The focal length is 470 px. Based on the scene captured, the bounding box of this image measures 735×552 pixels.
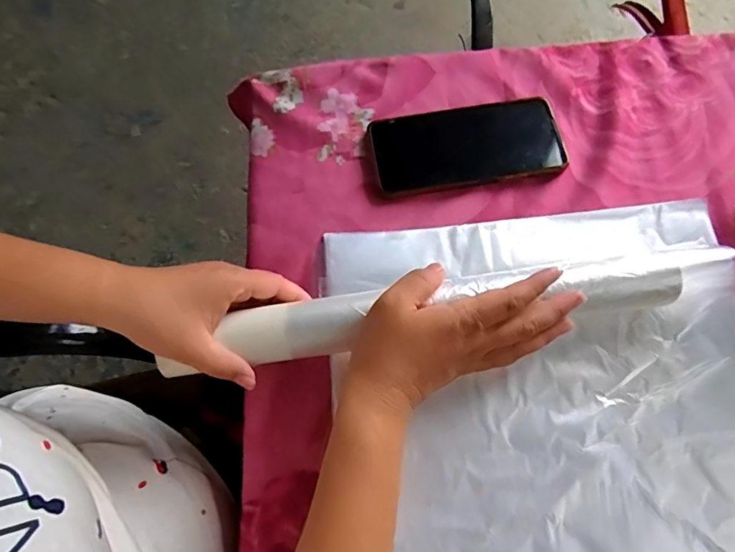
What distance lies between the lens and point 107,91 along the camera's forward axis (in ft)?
3.789

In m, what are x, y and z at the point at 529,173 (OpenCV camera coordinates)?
(0.137, -0.086, 0.394)

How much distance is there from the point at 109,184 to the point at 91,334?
793mm

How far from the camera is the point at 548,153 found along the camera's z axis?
39.4 cm

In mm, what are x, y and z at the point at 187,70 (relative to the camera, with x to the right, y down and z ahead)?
(-478, -545, 1258)

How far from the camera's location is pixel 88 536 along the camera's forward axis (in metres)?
0.225

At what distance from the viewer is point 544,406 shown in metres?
0.331

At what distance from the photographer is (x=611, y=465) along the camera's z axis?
0.315 m

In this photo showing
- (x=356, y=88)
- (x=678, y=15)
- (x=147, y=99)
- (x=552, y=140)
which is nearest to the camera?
(x=552, y=140)

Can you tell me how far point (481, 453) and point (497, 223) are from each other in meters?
0.175

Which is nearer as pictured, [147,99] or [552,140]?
[552,140]

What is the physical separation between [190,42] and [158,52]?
85 millimetres

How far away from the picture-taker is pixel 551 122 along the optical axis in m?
0.403

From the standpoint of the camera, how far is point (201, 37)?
1251mm

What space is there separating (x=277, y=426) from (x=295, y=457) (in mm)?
28

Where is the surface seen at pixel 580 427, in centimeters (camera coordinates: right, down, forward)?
(14.9, 10.6, 32.5)

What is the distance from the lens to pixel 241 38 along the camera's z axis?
4.143ft

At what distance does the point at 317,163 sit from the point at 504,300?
21.6 centimetres

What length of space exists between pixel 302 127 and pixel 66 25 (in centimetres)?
118.1

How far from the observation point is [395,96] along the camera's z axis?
43.0 cm

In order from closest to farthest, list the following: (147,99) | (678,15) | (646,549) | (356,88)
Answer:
(646,549) → (356,88) → (678,15) → (147,99)

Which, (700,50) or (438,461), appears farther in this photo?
(700,50)
